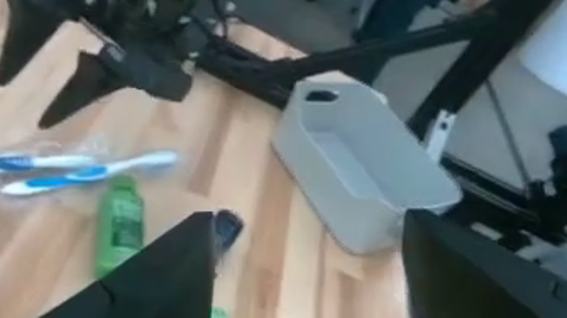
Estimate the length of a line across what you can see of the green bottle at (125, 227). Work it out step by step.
Actual span ≈ 3.7 cm
Edge pixels: (97, 227), (144, 227)
Span in pixels = 144 − 97 = 47 px
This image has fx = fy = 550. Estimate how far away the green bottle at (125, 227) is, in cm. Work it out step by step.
Distance = focal length × actual span ÷ span in pixels = 550 × 3.7 ÷ 47 = 43.3 cm
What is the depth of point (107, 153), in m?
0.53
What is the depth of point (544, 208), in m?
0.80
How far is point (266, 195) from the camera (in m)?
0.59
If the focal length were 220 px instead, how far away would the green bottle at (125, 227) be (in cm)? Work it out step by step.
Distance = focal length × actual span ÷ span in pixels = 220 × 3.7 ÷ 47 = 17.3 cm
